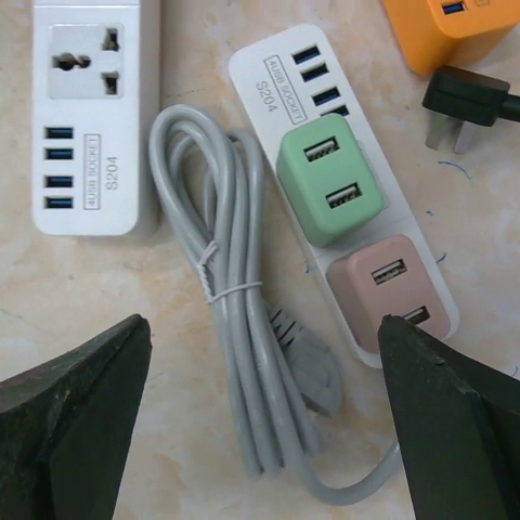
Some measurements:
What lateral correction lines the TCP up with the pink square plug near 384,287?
0.040 metres right
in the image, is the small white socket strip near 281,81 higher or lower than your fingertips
higher
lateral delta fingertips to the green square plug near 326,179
0.020 metres right
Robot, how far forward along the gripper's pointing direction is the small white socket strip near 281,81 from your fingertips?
0.120 metres
